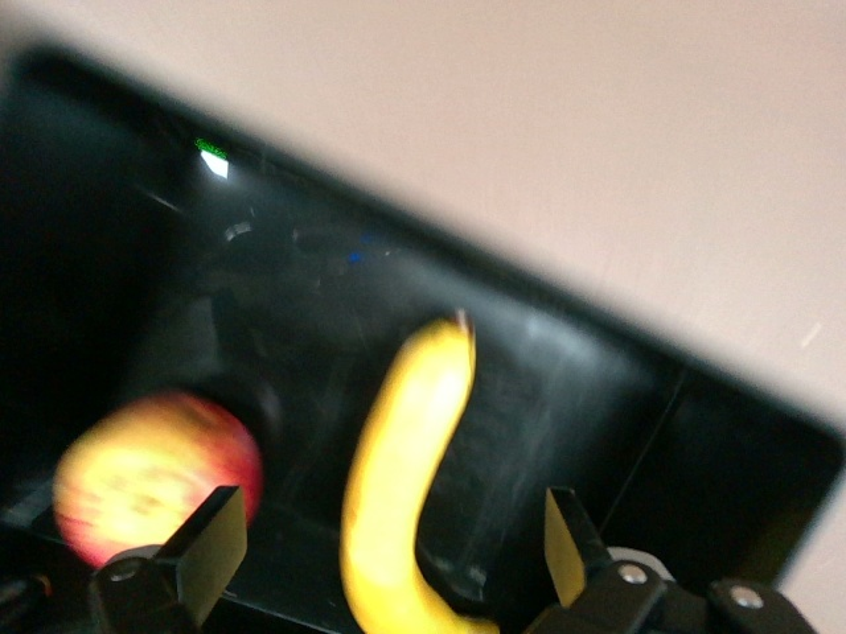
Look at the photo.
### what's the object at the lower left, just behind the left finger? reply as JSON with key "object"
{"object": "apple"}

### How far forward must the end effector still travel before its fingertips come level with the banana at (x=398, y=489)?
7.0 centimetres

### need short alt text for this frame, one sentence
A robot gripper reaches over a black bin holding fruit.

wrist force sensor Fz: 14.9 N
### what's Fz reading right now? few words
14.9 N

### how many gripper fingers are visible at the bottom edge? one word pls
Two

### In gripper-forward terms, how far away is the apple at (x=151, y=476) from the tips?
3.9 centimetres

